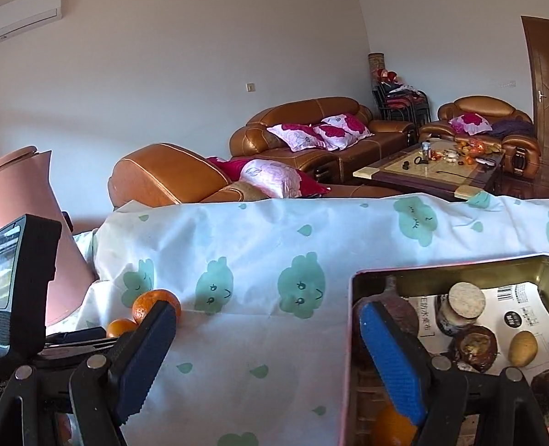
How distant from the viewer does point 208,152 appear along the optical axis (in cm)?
252.1

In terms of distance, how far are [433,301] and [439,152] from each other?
1.924 meters

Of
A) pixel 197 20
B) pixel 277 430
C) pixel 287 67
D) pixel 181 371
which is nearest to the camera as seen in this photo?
pixel 277 430

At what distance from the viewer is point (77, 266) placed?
1.001 feet

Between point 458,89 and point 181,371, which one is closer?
point 181,371

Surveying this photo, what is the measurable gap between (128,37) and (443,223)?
258.3cm

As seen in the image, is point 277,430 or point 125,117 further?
point 125,117

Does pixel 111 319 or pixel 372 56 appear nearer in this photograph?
pixel 111 319

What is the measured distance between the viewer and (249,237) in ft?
0.948

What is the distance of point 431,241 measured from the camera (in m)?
0.223

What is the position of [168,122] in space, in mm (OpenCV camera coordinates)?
(-913, -870, 2205)

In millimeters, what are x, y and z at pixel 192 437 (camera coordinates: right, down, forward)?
(-52, 140, 138)

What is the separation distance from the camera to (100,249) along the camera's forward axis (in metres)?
0.320

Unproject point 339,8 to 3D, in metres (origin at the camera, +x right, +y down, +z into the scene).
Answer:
(0.983, -3.198, 3.215)

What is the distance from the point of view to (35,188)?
244 mm

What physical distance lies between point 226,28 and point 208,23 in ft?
0.673

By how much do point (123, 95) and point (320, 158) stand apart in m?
1.686

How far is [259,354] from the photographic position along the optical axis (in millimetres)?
201

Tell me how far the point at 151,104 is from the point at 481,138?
10.766 feet

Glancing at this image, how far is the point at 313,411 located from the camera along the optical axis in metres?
0.149

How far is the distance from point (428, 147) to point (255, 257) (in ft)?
5.868

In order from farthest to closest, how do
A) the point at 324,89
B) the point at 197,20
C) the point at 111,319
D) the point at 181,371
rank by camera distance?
the point at 324,89 > the point at 197,20 > the point at 111,319 > the point at 181,371

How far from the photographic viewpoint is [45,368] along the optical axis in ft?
0.291
